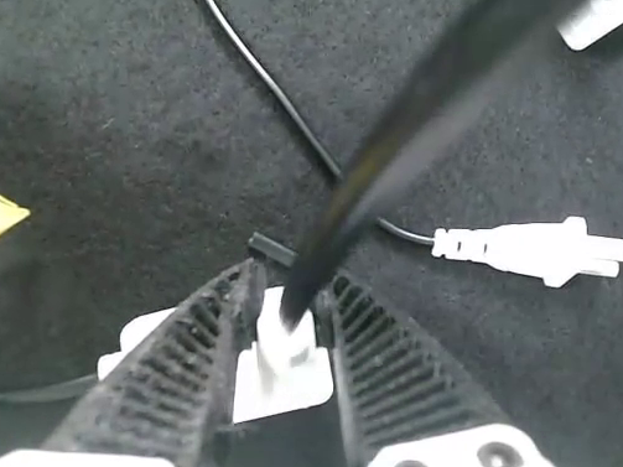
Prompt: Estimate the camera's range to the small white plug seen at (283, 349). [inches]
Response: Roughly 4.8 inches.

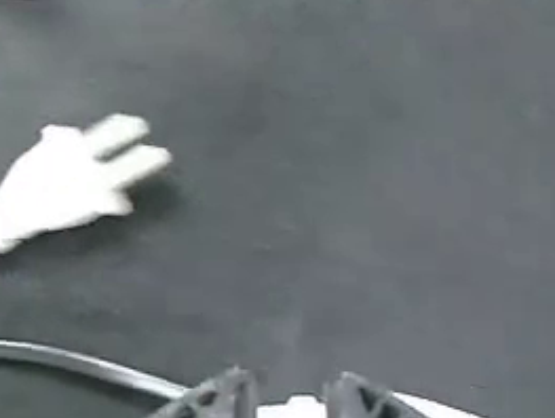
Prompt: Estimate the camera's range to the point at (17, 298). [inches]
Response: Roughly 9.4 inches.

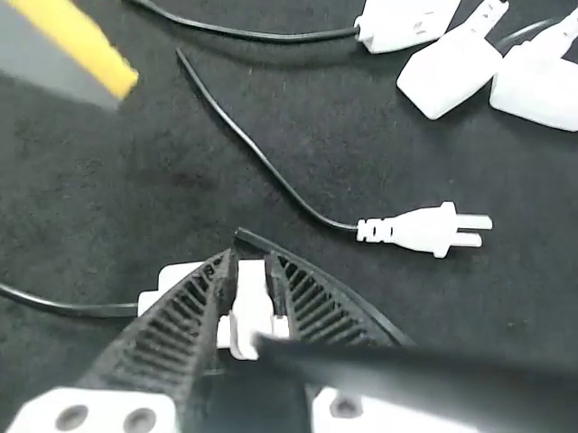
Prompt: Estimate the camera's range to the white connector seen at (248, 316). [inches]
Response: Roughly 4.8 inches.

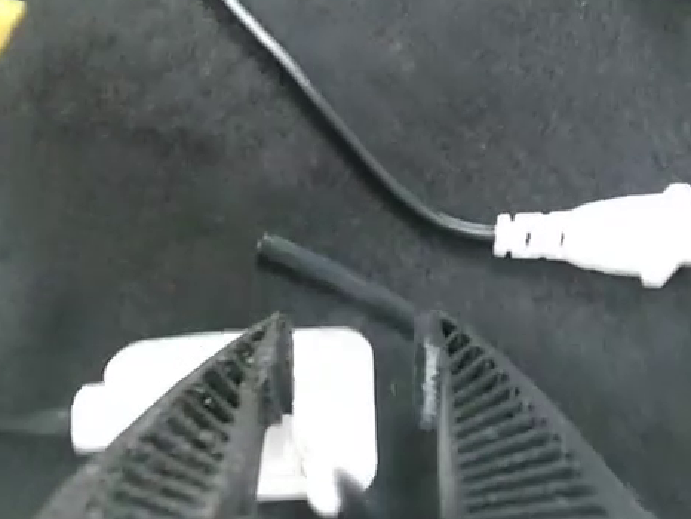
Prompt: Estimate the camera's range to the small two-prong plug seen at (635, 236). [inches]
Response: Roughly 5.5 inches.

